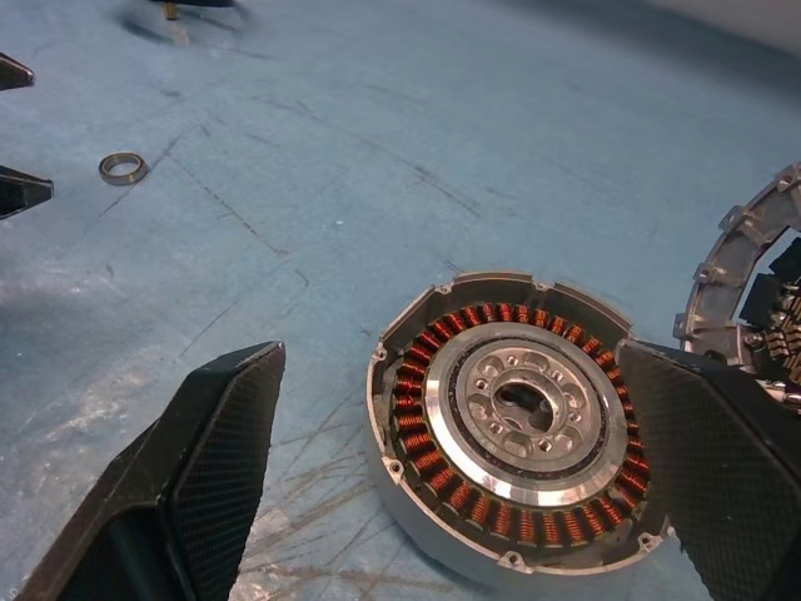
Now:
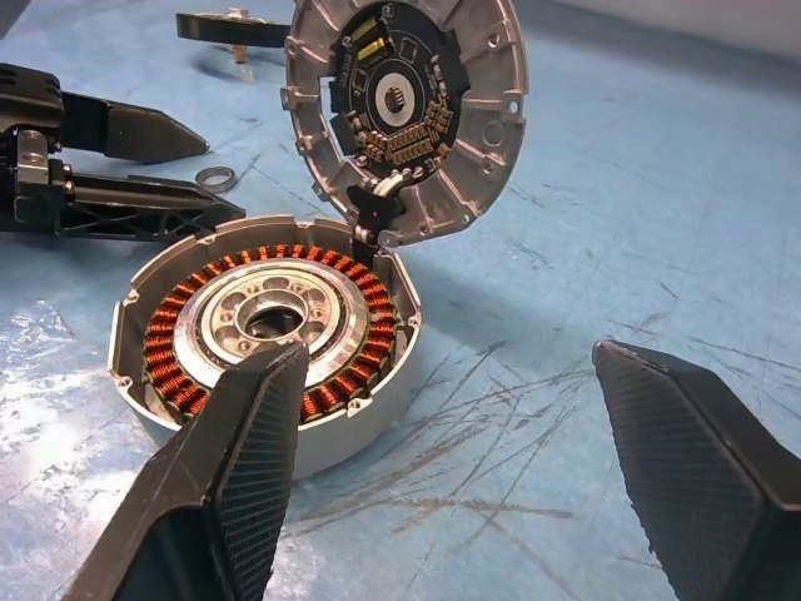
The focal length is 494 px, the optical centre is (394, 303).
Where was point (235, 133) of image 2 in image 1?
[153, 109]
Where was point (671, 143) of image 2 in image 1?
[626, 145]
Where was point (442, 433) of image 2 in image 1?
[330, 489]
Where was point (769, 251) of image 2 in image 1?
hidden
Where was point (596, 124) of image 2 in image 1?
[552, 118]
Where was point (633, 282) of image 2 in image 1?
hidden
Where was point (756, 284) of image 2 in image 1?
hidden
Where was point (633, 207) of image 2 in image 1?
[575, 220]
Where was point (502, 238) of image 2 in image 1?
[430, 253]
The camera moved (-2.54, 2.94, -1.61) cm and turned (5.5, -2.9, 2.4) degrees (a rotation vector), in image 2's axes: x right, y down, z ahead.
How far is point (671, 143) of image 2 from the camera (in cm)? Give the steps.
In image 1: (626, 145)
Lens distortion: small
Without the rotation = (626, 145) rotated by (-5.5, 2.9, -2.4) degrees = (645, 183)
Parallax in y = 183 − 143 = 40 px
Pixels from centre = 183 − 303 = -120 px
Depth = (focal length × move down − pixels from centre × move ahead) / parallax = (494 × 2.94 − (-120) × (-1.61)) / 40 = (1452.36 − 193.2) / 40 = 1259.16 / 40 = 31.5 cm
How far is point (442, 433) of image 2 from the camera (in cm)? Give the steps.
In image 1: (330, 489)
Lens distortion: small
Without the rotation = (330, 489) rotated by (-5.5, 2.9, -2.4) degrees = (362, 546)
Parallax in y = 546 − 433 = 113 px
Pixels from centre = 546 − 303 = 243 px
Depth = (focal length × move down − pixels from centre × move ahead) / parallax = (494 × 2.94 − 243 × (-1.61)) / 113 = (1452.36 − (-391.23)) / 113 = 1843.59 / 113 = 16.3 cm
